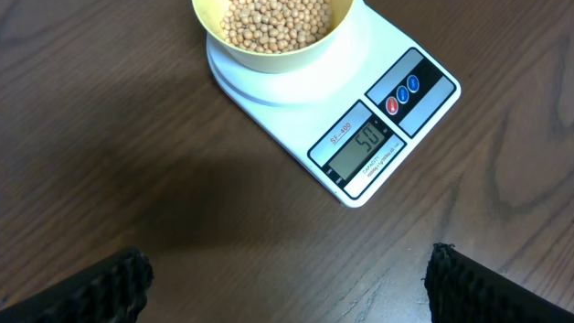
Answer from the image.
| point x=299, y=228 depth (centimeters) | 24.4 |
| estimated depth of point x=504, y=149 (centimeters) | 26.1 |
| point x=374, y=209 to point x=504, y=149 straight line (centimeters) | 13.3 |
| depth of point x=246, y=63 (centimeters) | 22.4 |
| nearest to cam (point x=374, y=209|point x=443, y=284) | point x=443, y=284 |
| point x=253, y=91 depth (from camera) (centimeters) | 24.4 |
